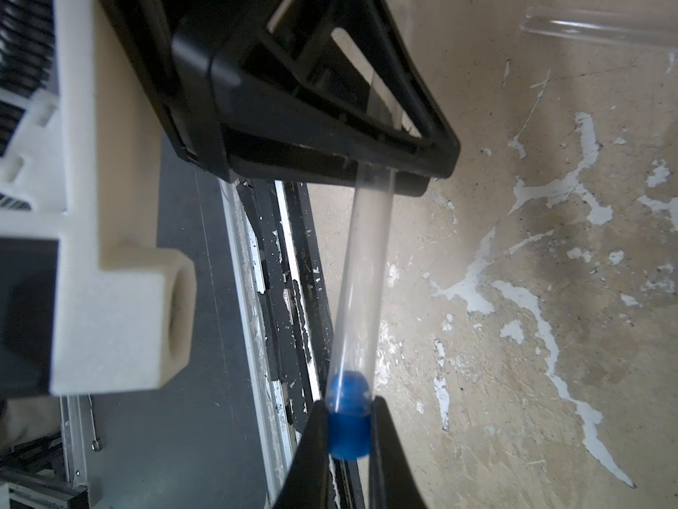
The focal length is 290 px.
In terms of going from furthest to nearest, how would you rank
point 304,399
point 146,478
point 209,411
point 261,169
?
point 146,478 > point 209,411 > point 304,399 > point 261,169

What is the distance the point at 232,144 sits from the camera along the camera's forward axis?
10.2 cm

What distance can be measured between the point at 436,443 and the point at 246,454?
220 mm

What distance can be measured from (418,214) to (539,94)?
11.4 cm

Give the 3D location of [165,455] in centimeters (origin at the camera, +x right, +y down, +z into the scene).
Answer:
(-24.2, 26.1, 40.3)

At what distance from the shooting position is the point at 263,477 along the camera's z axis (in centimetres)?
31.9

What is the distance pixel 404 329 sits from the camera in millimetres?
248

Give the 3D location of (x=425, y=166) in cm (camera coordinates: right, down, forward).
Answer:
(3.2, -3.0, 10.3)

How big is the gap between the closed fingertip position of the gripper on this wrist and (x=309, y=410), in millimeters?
225

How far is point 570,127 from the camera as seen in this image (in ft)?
0.630

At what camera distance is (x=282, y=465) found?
1.002 feet

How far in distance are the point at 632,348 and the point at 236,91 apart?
0.841 feet

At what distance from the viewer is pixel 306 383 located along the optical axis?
0.296 meters

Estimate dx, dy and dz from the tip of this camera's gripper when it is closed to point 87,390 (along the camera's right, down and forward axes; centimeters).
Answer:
(-5.4, -2.4, -3.6)

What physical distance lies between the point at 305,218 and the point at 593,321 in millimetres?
245

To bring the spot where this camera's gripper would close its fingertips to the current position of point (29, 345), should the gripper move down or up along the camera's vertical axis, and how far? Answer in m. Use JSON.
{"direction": "up", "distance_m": 0.034}

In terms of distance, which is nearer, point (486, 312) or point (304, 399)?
point (486, 312)

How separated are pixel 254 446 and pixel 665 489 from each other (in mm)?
340

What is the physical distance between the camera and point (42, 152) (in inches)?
2.76

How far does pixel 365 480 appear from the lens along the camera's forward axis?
26.7 cm

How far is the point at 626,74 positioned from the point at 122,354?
288 mm

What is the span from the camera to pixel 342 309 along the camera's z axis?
95 mm

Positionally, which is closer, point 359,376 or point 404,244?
point 359,376

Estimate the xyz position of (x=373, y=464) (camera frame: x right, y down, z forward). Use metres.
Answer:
(0.009, 0.049, 0.071)

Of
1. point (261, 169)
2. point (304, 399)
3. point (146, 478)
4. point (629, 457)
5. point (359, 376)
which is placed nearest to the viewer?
point (359, 376)

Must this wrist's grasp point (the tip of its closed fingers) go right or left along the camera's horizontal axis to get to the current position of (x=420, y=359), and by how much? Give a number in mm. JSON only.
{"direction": "right", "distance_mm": 67}

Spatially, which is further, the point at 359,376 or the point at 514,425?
the point at 514,425
